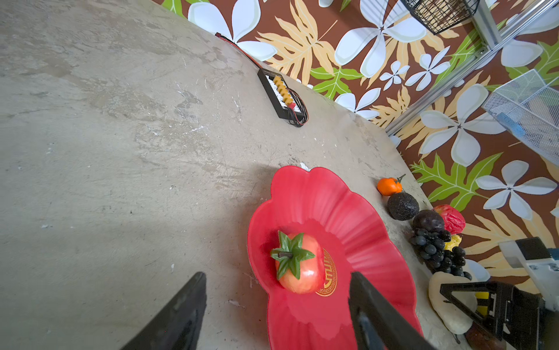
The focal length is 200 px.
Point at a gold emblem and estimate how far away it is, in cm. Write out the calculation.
Position in the image: (330, 282)
Edges: (324, 296), (331, 259)
Size in the image = sqrt((331 - 324)**2 + (296 - 259)**2) = 38 px
Actual size ~ 4.8 cm
Depth = focal length * actual size / size in the image = 200 * 4.8 / 38 = 25.3 cm
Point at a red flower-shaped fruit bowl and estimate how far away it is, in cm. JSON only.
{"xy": [313, 206], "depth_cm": 30.4}
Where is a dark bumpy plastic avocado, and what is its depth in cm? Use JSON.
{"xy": [402, 203], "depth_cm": 42.2}
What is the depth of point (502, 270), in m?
0.549
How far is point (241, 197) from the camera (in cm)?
26.1
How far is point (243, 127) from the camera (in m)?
0.340
